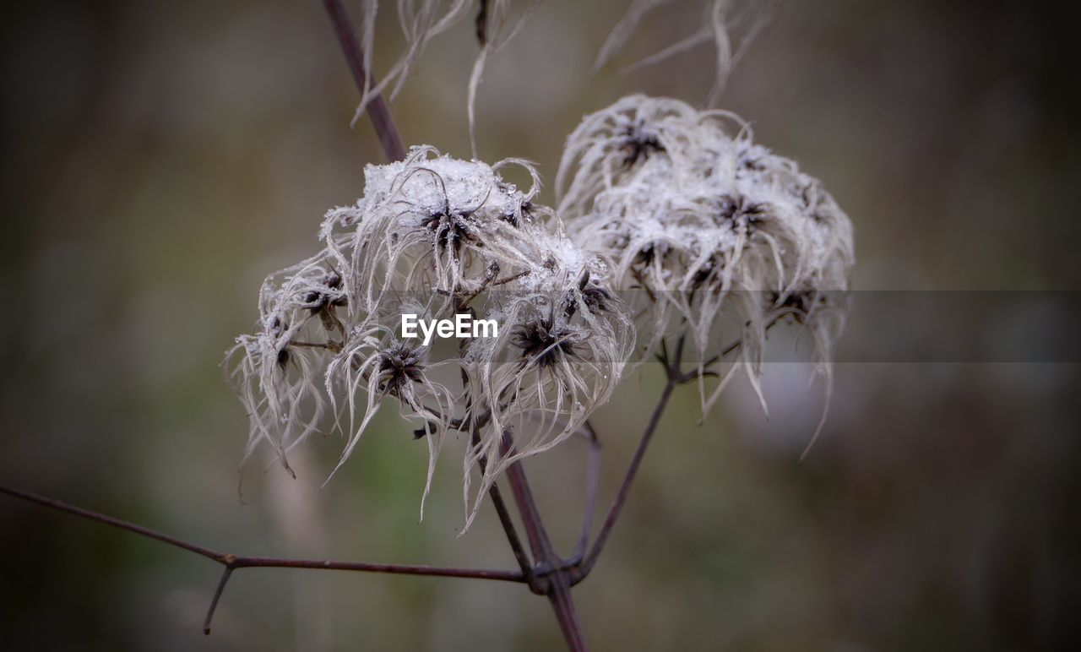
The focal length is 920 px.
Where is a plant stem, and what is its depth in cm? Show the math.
Pixel: (628, 479)
Opposite edges: (576, 583), (678, 369)
Size in pixels = √((678 − 576)² + (583 − 369)²) = 237 px
Physical size ≈ 4.5 cm
Distance from the camera = focal length × physical size ÷ size in pixels = 920 × 4.5 ÷ 237 = 17.5 cm
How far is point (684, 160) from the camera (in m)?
0.191
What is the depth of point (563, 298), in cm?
15.2
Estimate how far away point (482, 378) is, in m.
0.150
